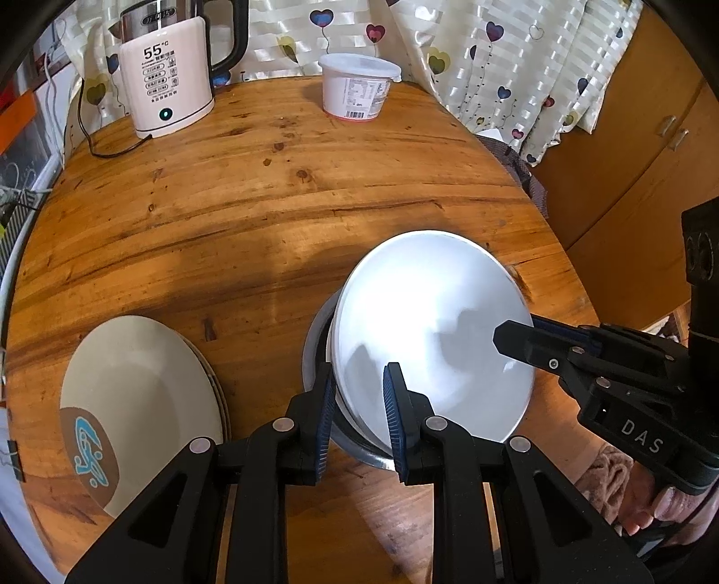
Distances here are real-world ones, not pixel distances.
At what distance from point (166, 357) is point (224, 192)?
18.2cm

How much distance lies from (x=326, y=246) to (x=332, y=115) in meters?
0.250

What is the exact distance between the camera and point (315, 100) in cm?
36.5

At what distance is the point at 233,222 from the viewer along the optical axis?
0.233 m

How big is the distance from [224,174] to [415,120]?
31.8 cm

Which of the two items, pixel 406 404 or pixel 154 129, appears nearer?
pixel 406 404

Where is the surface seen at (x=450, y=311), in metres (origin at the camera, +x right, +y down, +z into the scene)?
(0.055, 0.006, 0.156)

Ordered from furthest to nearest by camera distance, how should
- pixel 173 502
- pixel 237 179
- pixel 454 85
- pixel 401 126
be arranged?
1. pixel 454 85
2. pixel 401 126
3. pixel 237 179
4. pixel 173 502

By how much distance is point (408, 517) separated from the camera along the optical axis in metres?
0.153

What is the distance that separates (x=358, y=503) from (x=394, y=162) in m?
0.352

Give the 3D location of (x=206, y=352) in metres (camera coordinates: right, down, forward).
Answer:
(-0.112, 0.039, 0.181)

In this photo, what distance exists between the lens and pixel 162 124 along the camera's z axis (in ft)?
0.873

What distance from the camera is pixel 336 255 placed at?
236 mm

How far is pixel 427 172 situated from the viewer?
1.028ft

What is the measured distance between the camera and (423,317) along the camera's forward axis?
156 millimetres

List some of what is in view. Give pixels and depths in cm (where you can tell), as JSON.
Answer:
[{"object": "white lidded tub", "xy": [357, 85], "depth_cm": 28.3}, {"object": "steel bowl", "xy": [314, 341], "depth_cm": 16.0}, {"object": "white bowl", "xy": [431, 324], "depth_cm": 15.7}, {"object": "round wooden table", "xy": [252, 202], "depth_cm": 24.6}, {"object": "pink electric kettle", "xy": [166, 85]}, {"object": "heart-patterned curtain", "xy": [494, 54]}]

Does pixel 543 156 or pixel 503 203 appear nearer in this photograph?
pixel 503 203

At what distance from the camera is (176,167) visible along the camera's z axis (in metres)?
0.255
